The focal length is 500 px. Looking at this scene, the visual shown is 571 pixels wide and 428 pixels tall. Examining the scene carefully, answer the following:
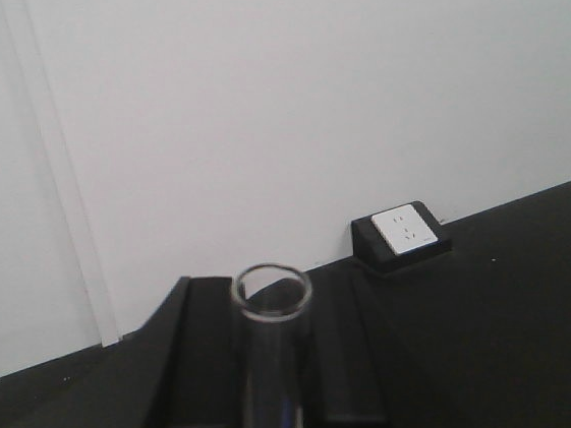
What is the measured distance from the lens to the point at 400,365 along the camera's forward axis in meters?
0.092

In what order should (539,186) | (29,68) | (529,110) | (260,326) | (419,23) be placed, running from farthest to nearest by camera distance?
1. (539,186)
2. (529,110)
3. (419,23)
4. (29,68)
5. (260,326)

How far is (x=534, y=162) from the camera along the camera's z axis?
3.548ft

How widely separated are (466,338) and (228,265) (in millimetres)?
378

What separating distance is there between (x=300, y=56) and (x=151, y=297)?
1.485 ft

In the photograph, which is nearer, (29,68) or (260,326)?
(260,326)

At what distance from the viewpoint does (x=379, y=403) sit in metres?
0.082

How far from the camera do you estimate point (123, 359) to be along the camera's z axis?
0.089 metres

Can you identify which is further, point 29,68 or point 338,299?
point 29,68

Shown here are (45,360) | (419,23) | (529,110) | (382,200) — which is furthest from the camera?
(529,110)

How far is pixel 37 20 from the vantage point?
0.621m

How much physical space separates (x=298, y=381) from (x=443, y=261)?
2.740 ft

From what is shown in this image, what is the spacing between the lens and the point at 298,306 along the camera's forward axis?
3.99 inches

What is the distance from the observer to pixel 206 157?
2.538ft

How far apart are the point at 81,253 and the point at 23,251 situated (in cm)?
7.6

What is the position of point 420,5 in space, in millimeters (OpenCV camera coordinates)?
(231, -357, 853)

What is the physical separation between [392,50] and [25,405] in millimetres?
773

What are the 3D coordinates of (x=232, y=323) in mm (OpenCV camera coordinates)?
(-11, 22, 101)

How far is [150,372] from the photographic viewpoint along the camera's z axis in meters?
0.084

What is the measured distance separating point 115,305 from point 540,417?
1.914ft

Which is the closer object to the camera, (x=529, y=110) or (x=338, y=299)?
(x=338, y=299)

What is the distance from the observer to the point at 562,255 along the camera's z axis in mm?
858

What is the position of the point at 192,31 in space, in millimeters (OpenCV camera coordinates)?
(-133, -264, 707)
